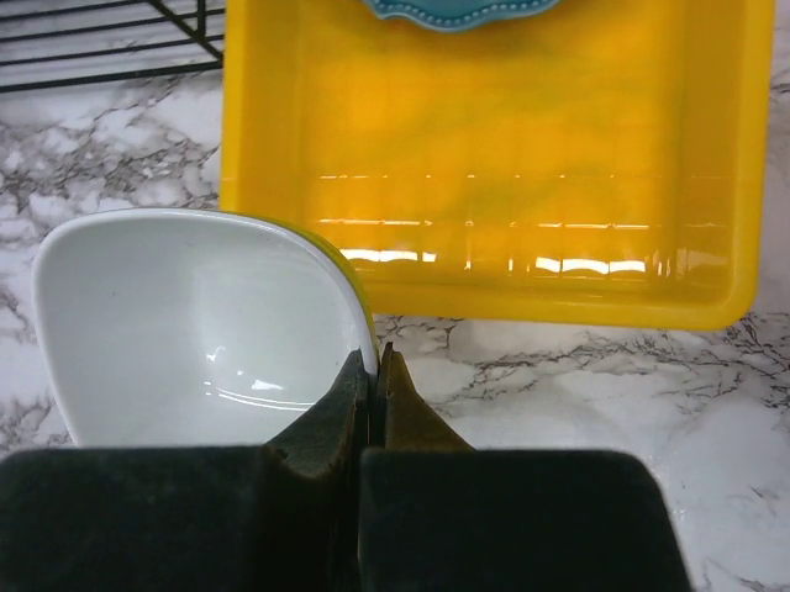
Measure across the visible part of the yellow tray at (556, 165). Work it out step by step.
Real size: about 24.4 cm
Edges: (224, 143), (761, 165)
Size in pixels = sqrt((761 - 224)^2 + (165 - 143)^2) = 537 px
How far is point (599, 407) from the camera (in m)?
0.27
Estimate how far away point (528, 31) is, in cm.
27.0
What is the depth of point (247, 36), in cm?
24.3
